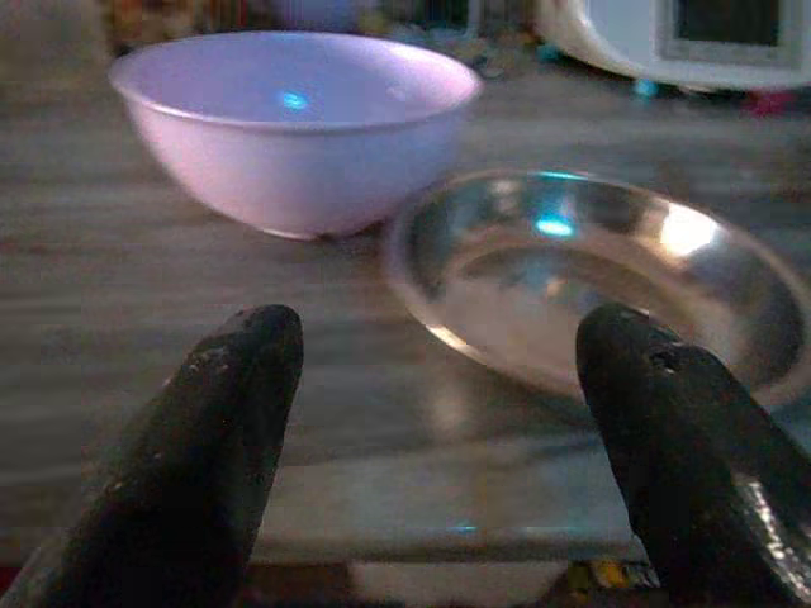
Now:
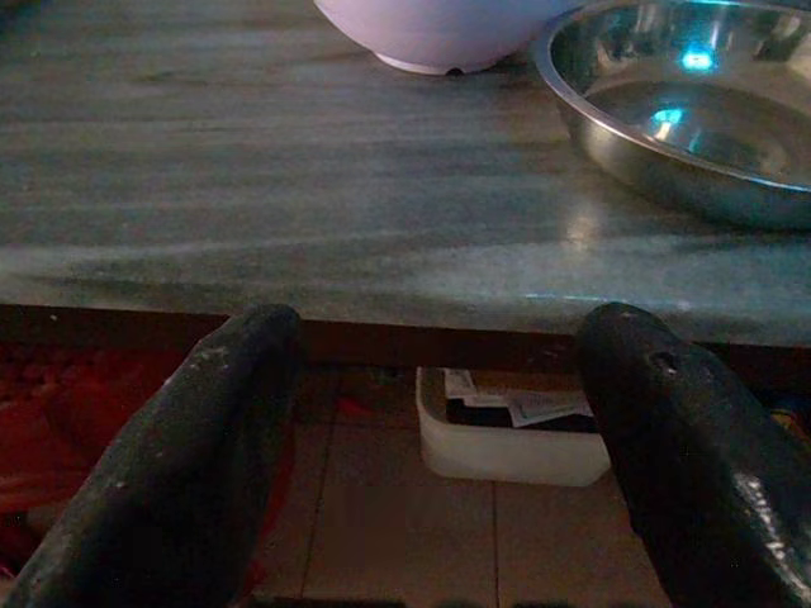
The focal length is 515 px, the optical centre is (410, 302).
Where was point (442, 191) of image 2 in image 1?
hidden
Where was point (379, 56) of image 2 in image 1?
[245, 217]
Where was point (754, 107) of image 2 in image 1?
[613, 274]
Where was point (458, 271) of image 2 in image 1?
[297, 499]
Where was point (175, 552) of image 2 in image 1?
on the gripper
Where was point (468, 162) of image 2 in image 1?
[324, 349]
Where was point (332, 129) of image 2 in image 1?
[180, 309]
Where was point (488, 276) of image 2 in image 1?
[331, 505]
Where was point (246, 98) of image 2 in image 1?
[89, 269]
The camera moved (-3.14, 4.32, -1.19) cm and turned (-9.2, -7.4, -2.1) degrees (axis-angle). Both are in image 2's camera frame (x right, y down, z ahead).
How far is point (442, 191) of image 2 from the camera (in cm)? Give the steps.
Same point in image 1: hidden, so can't triangulate
Depth ≈ 20.2 cm
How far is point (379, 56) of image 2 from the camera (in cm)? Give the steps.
Same point in image 1: (245, 217)
Lens distortion: small
With the camera's turn undone = (245, 217) rotated by (9.2, 7.4, 2.1) degrees = (316, 128)
Parallax in y = 128 - 56 = 72 px
Pixels from centre = 128 - 302 = -174 px
Depth = (focal length * move down - pixels from centre * move ahead) / parallax = (515 * 4.32 - (-174) * (-1.19)) / 72 = (2224.8 - 207.06) / 72 = 2017.74 / 72 = 28.0 cm
